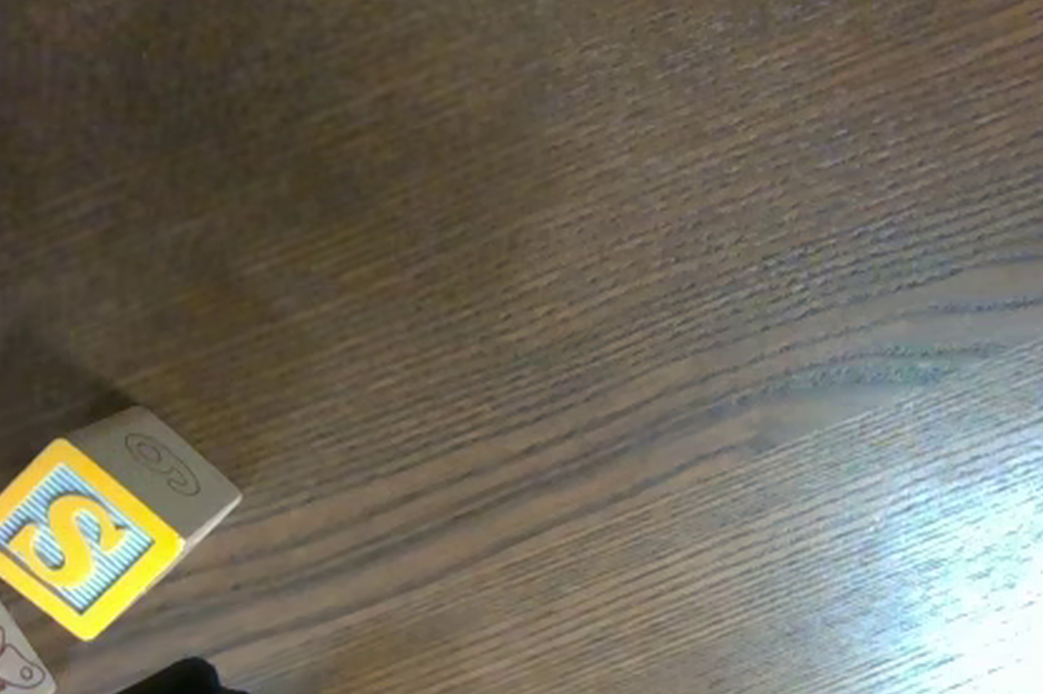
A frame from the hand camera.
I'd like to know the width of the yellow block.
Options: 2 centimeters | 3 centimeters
3 centimeters
